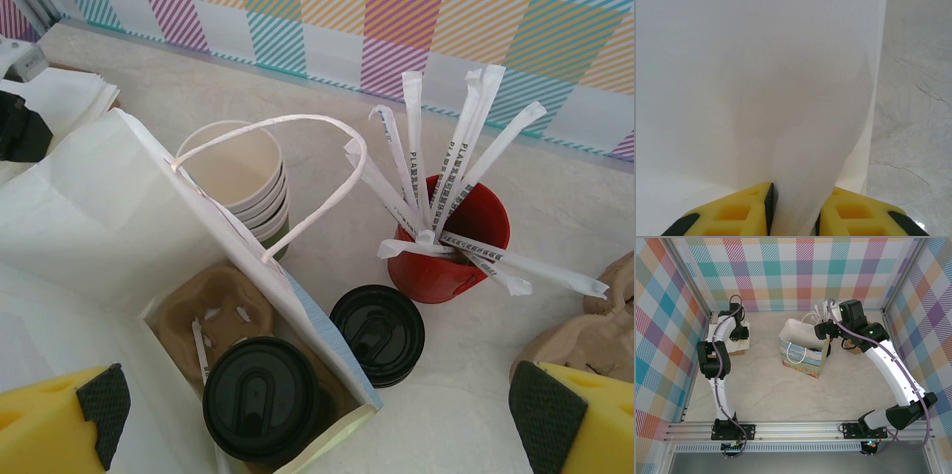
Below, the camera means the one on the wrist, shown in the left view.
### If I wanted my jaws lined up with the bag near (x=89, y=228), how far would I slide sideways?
15.1 centimetres to the left or so.

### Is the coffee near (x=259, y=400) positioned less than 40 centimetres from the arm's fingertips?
yes

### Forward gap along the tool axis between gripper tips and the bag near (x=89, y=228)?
Estimated 16.6 centimetres.

